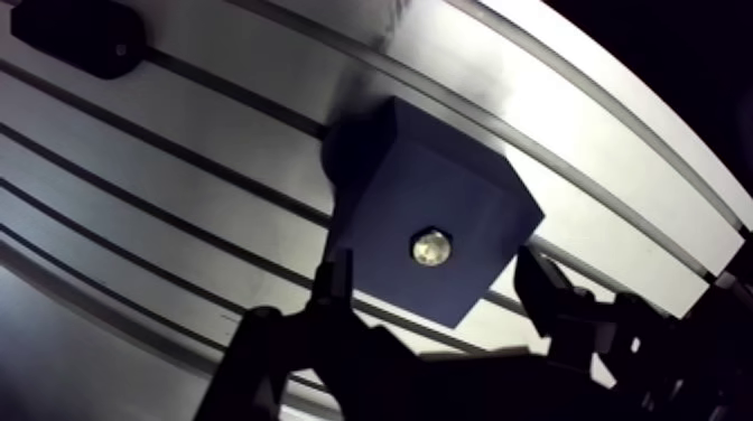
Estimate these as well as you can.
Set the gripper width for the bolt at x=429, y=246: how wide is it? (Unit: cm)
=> 1.8 centimetres
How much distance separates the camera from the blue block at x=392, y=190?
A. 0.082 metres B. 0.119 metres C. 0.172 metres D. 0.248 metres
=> C
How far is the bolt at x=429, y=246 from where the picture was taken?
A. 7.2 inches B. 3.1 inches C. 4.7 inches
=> A
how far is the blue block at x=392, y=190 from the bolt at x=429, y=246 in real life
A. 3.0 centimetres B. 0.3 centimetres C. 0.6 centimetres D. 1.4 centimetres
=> A
